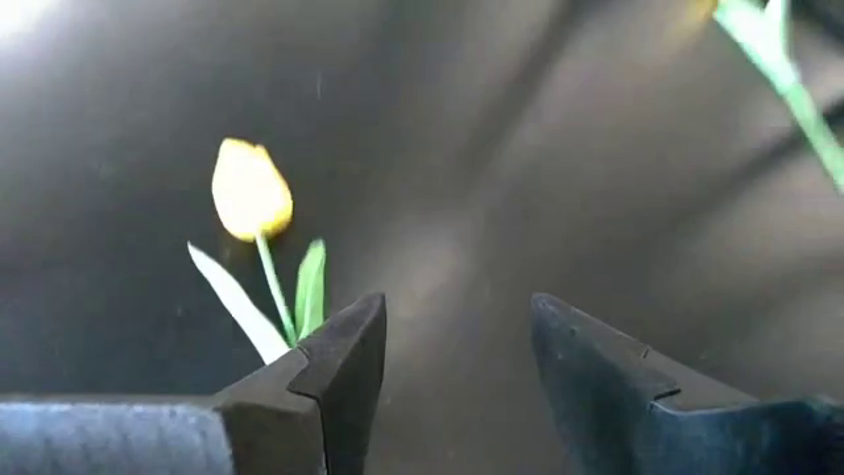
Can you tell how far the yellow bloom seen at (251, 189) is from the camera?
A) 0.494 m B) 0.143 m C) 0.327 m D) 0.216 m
D
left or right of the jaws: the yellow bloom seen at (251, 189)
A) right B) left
B
